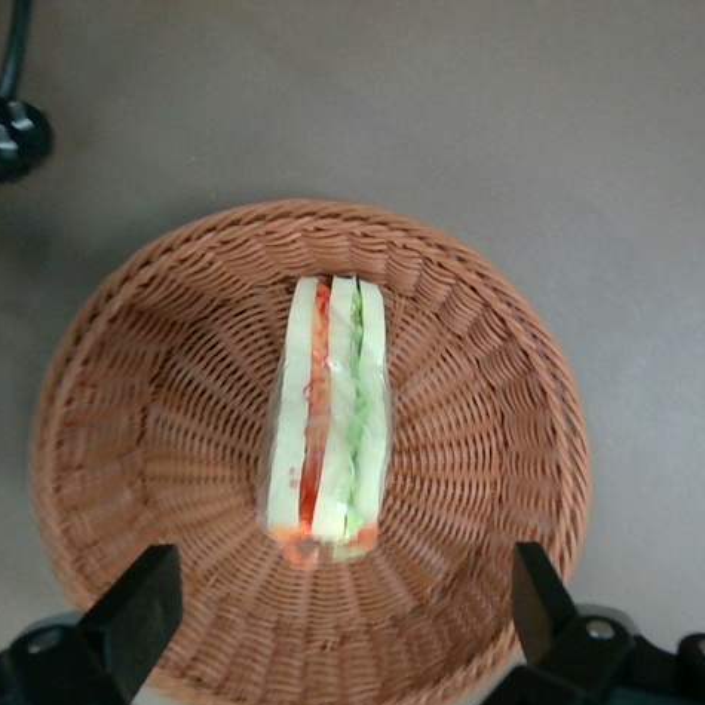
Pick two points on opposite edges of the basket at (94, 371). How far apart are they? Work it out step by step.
Real span ≈ 29.3 cm
Opposite edges: (31, 455), (589, 455)
Span in the image = 589 − 31 = 558 px
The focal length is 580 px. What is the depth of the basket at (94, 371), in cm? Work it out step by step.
Depth = focal length × real span / span in the image = 580 × 29.3 / 558 = 30.5 cm
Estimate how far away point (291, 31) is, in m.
0.325
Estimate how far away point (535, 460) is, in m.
0.321
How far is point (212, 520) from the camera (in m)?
0.343
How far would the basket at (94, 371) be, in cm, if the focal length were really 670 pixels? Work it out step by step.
Depth = focal length × real span / span in the image = 670 × 29.3 / 558 = 35.2 cm
